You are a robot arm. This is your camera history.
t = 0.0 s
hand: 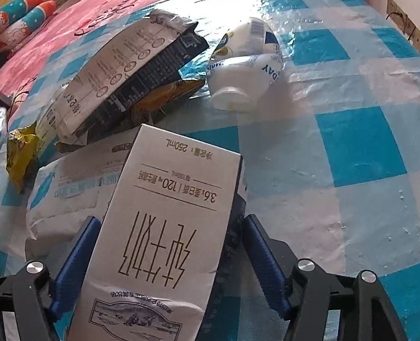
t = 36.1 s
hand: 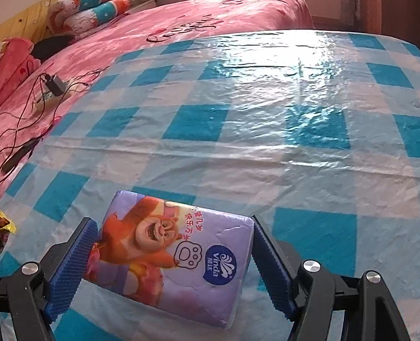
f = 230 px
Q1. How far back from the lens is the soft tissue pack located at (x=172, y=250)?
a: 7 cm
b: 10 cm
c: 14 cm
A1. b: 10 cm

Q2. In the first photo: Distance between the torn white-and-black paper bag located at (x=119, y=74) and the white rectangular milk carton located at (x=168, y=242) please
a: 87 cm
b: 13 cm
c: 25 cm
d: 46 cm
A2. b: 13 cm

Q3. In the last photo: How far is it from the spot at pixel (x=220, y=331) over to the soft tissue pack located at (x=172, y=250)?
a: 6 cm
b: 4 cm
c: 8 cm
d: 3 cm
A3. a: 6 cm

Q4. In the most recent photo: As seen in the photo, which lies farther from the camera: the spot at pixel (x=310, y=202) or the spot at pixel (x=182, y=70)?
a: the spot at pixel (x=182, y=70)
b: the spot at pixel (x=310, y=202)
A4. a: the spot at pixel (x=182, y=70)

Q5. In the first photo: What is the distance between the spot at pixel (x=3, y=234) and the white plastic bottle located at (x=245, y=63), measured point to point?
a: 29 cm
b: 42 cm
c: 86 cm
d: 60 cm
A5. a: 29 cm

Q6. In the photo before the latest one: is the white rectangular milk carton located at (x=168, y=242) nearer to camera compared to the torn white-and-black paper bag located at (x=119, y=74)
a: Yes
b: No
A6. a: Yes

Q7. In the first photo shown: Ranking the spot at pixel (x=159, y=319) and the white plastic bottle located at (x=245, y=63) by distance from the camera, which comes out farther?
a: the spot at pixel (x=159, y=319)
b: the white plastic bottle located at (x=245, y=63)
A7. b: the white plastic bottle located at (x=245, y=63)

